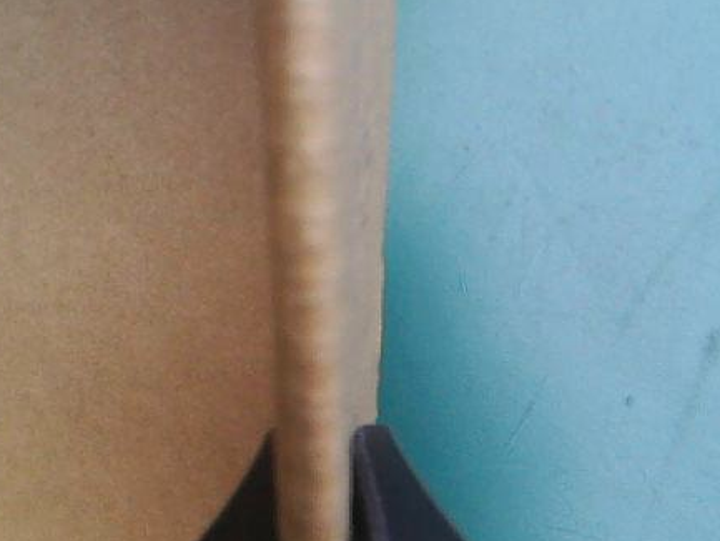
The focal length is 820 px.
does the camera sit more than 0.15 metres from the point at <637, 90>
Yes.
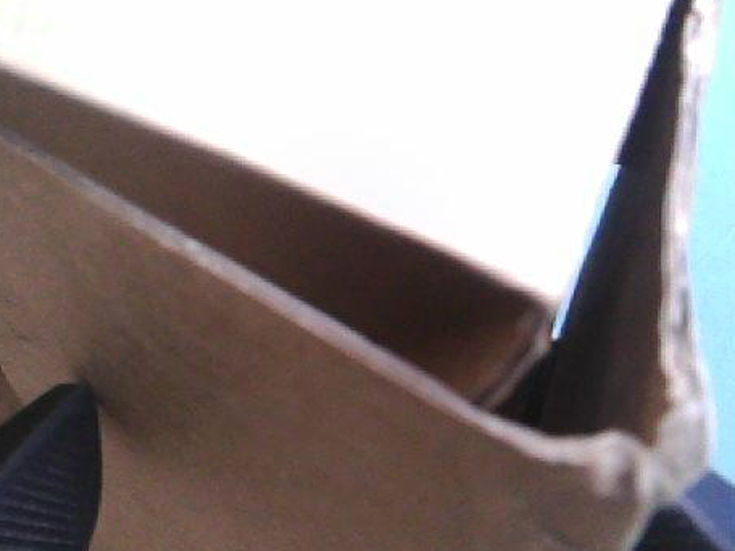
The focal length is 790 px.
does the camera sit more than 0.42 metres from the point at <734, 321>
No.
